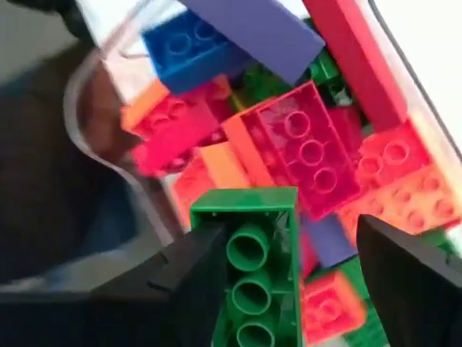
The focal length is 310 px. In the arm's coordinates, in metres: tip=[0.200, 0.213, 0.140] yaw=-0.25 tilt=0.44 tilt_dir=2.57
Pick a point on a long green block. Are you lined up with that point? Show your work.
Long green block: at (252, 260)
Going straight down, the gripper lands at: (297, 228)
Gap right in the picture ~ -0.008 m
Gap up in the picture ~ -0.005 m
Picture right, in the arm's axes = (cos(yaw), sin(yaw)) = (cos(-0.25), sin(-0.25)) = (0.969, -0.247)
Picture up, in the arm's axes = (-sin(yaw), cos(yaw)) = (0.247, 0.969)
Move = gap right * picture right + gap up * picture up = -0.008 * (0.969, -0.247) + (-0.005) * (0.247, 0.969) = (-0.009, -0.003) m
Goal = tip + move = (0.200, 0.213) + (-0.009, -0.003) = (0.191, 0.210) m
Length of the move = sqrt((-0.009)**2 + (-0.003)**2) = 0.009 m
Lined up (within 0.02 m)? 0.009 < 0.02, so yes
